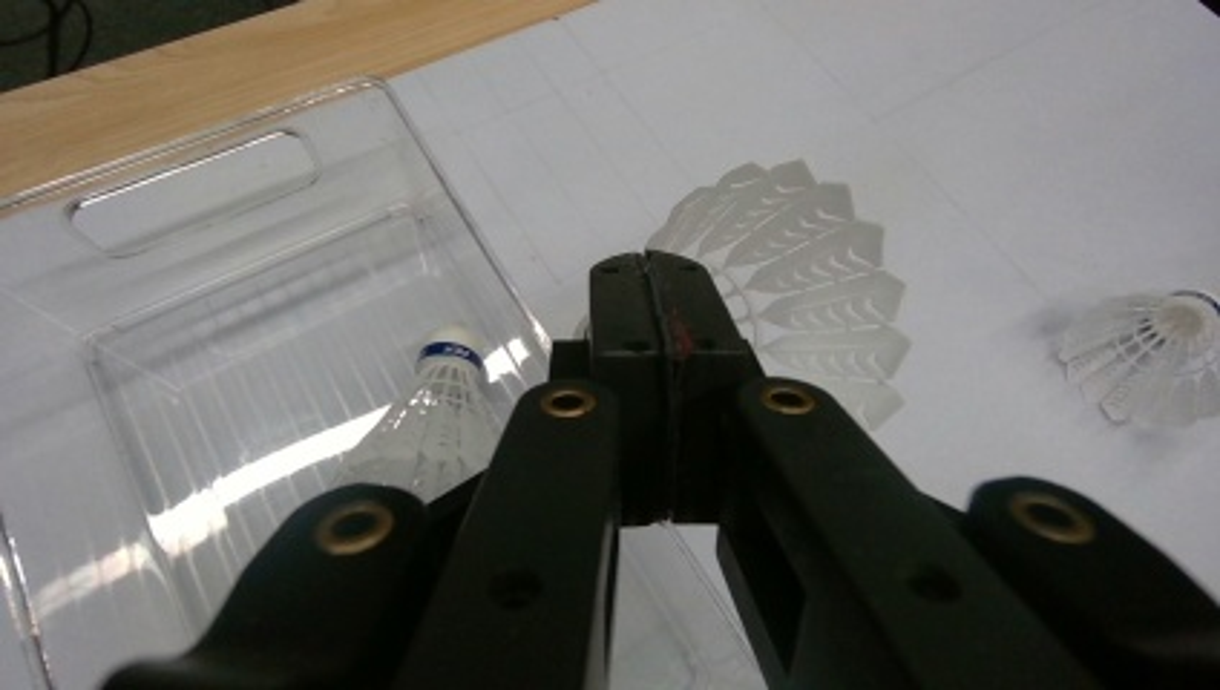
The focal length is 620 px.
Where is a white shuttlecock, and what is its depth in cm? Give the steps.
Location: (1140, 346)
Edges: (1139, 297), (1139, 421)
Size in pixels = 421 - 297 = 124 px
Actual size ≈ 6.0 cm
Distance = focal length · actual size / size in pixels = 620 · 6.0 / 124 = 30.0 cm
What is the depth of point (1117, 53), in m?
0.395
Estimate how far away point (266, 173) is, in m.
0.301
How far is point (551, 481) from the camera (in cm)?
6.6
